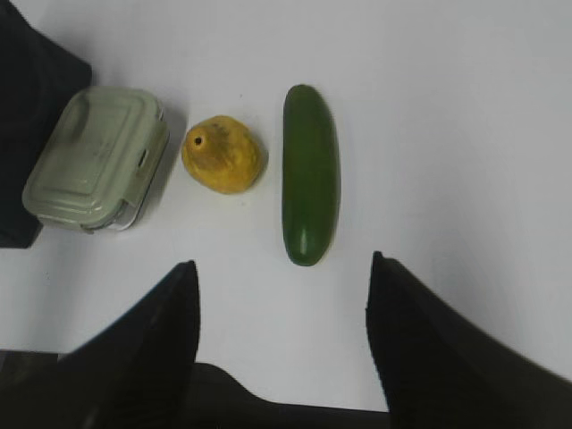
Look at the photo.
Prompt: Judge whether the pear seen at (x=223, y=154) lies more than 230 millimetres away from the camera. Reply YES or NO.
Response: YES

Prompt: Judge whether the spot at pixel (x=186, y=72) lies more than 1000 millimetres away from the camera. Reply YES or NO.
Response: NO

Prompt: Judge whether the spot at pixel (x=96, y=298) lies more than 600 millimetres away from the camera. Reply YES or NO.
Response: NO

Prompt: Judge whether the spot at pixel (x=513, y=387) lies more than 100 millimetres away from the camera. Reply YES or NO.
Response: NO

Prompt: Judge whether the spot at pixel (x=535, y=64) lies more than 200 millimetres away from the camera. Reply YES or NO.
Response: YES

Prompt: Judge whether the spot at pixel (x=13, y=364) lies more than 700 millimetres away from the camera. Reply YES or NO.
Response: NO

Prompt: does the camera sit more than 100 millimetres from the spot at pixel (x=494, y=369)
Reply YES or NO.
Response: NO

